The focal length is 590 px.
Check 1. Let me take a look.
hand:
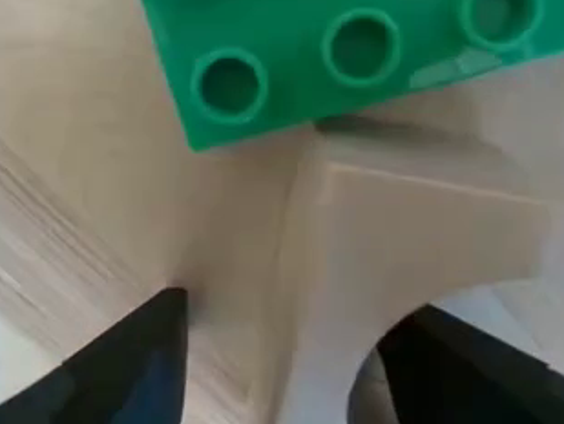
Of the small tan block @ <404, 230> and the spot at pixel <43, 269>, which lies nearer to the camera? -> the small tan block @ <404, 230>
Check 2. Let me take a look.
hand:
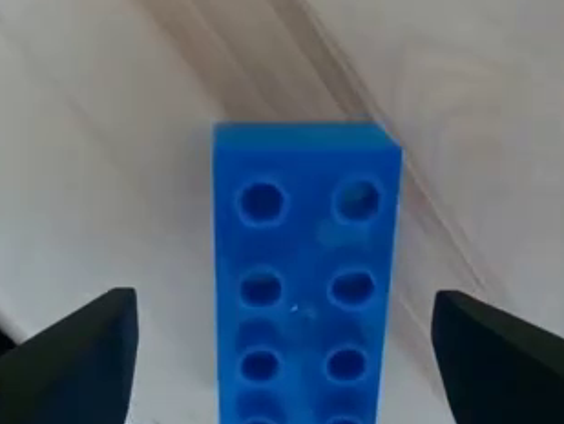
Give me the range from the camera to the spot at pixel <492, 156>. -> roughly 0.130 m
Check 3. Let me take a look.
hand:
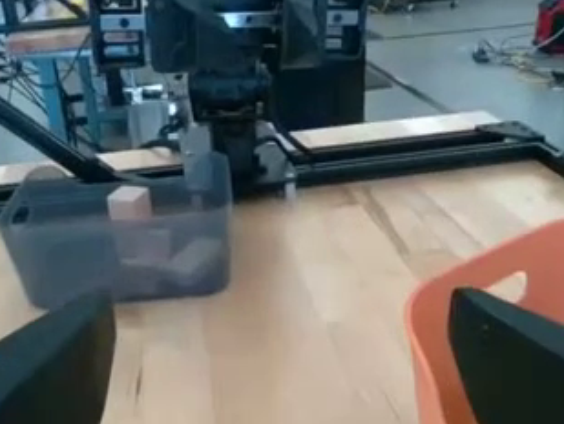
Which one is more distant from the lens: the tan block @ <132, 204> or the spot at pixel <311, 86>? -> the spot at pixel <311, 86>
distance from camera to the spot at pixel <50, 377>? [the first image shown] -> roughly 0.067 m
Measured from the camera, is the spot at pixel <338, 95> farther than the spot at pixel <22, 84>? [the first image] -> no
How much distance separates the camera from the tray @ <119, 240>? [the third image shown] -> roughly 0.461 m
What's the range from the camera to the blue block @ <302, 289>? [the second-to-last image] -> roughly 0.103 m
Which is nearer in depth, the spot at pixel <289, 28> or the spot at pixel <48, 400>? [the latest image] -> the spot at pixel <48, 400>
